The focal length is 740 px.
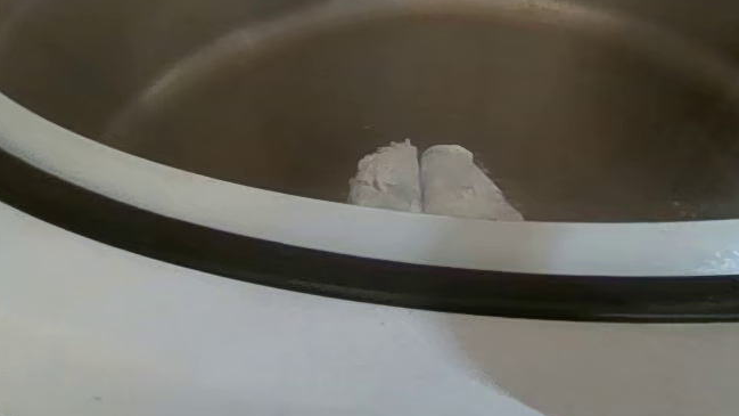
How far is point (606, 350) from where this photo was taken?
0.250ft

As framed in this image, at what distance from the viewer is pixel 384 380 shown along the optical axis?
7.5 centimetres

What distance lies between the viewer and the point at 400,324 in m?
0.079

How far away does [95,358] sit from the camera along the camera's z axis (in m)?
0.078

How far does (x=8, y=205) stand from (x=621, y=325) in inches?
2.95

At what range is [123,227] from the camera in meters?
0.090

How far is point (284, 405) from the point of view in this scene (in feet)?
0.243

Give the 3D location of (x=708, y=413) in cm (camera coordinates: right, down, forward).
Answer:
(3.3, 2.0, 7.1)

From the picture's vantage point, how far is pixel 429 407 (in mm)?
73

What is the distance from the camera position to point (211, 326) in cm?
7.9

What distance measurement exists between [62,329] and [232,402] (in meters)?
0.022

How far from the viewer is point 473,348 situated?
3.02 inches

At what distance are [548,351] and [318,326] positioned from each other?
2.4 centimetres

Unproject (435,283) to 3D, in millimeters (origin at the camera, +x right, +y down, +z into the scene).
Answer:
(7, 8, 83)

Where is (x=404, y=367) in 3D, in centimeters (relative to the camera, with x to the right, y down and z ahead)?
(0.4, 1.6, 7.6)

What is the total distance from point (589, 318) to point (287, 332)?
3.2 centimetres
